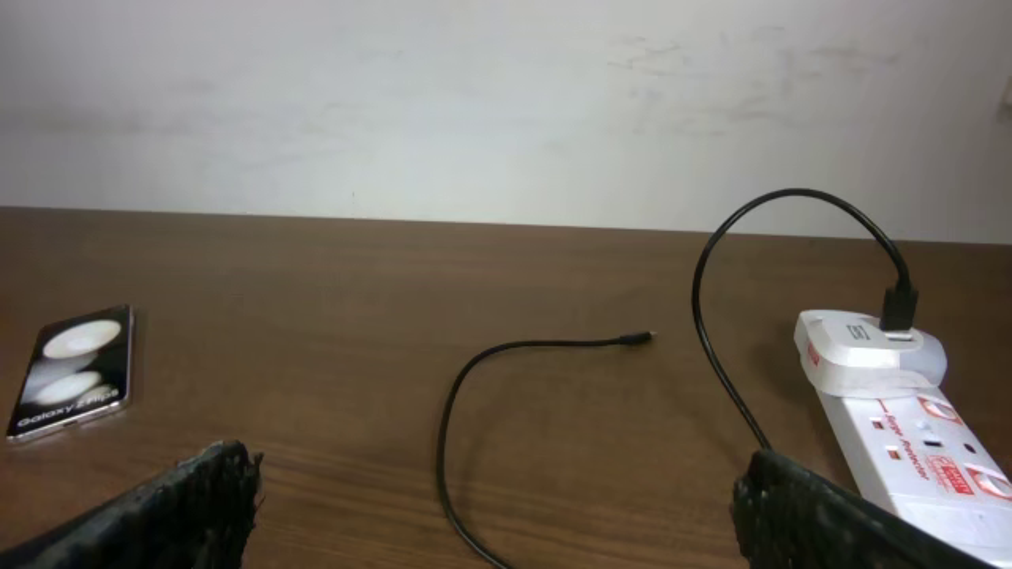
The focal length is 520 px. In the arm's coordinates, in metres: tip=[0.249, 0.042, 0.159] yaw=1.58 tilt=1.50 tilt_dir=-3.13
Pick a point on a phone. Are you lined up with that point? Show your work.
Phone: pixel (75, 388)
Spot straight below the gripper: below the image
Offset right in the image ≈ -0.337 m
Offset up in the image ≈ 0.231 m
Image right, in the arm's axes = (cos(yaw), sin(yaw)) = (cos(1.58), sin(1.58)) = (-0.009, 1.000)
Image up, in the arm's axes = (-sin(yaw), cos(yaw)) = (-1.000, -0.009)
Move = offset right × image right + offset up × image up = -0.337 × (-0.009, 1.000) + 0.231 × (-1.000, -0.009) = (-0.228, -0.339) m
New position = tip + move = (0.249, 0.042) + (-0.228, -0.339) = (0.021, -0.297) m
Distance to move = √((-0.228)² + (-0.339)²) = 0.409 m
Lined up (within 0.02 m)? 0.409 ≥ 0.02, so no
